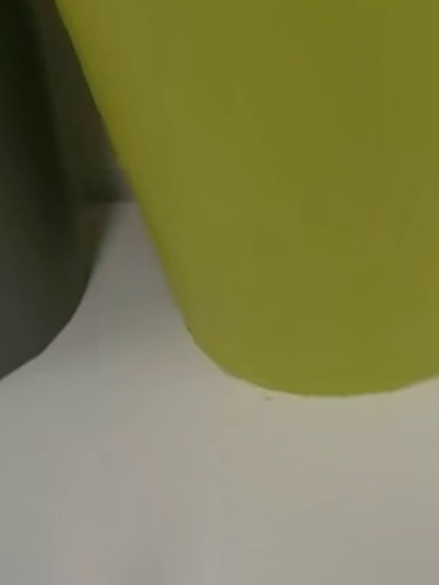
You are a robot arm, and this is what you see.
- Please verify whether the lens is less than 700 millimeters from the point at x=99, y=487. Yes or no?
- yes
- What distance separates the point at x=229, y=244 from the camera?
- ~312 millimeters
- From the camera, how far is the point at x=60, y=40?
- ~435 millimeters
